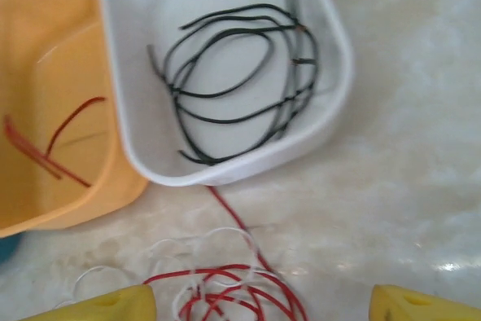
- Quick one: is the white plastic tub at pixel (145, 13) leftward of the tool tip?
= Yes
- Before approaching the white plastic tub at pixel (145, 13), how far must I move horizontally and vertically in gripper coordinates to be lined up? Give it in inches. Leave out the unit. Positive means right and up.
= (-4.4, 3.3)
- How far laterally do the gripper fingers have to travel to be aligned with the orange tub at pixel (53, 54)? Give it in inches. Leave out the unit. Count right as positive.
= -9.3
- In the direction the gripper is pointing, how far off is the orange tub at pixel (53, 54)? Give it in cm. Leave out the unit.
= 32.2
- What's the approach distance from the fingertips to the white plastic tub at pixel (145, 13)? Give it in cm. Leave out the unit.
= 28.2
